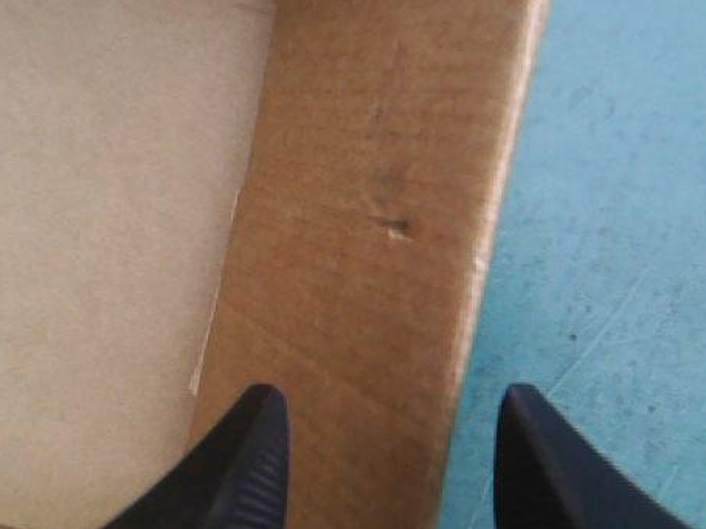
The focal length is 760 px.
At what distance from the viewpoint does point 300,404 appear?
0.159 m

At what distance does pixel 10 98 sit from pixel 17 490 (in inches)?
4.65

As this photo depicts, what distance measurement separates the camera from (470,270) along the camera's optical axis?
0.114 m

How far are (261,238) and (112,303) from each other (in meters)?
0.064

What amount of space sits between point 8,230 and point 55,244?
0.015 meters

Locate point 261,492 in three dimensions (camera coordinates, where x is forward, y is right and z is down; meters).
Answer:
(0.101, -0.012, 0.030)

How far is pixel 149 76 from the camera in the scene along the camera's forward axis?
0.233 m

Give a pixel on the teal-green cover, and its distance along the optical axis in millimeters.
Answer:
(613,306), 228 millimeters

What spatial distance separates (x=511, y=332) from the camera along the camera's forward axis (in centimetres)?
23.0

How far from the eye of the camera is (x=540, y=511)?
3.69 inches

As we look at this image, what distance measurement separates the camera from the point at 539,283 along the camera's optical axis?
0.229 meters

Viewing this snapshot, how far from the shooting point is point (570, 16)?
22.7cm

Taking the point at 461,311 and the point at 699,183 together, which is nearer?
the point at 461,311

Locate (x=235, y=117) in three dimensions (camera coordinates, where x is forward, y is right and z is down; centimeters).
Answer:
(23.2, -3.6, -4.5)

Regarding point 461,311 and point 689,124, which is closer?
point 461,311

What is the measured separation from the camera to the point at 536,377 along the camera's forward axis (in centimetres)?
23.0

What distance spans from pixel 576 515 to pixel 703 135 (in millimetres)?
176
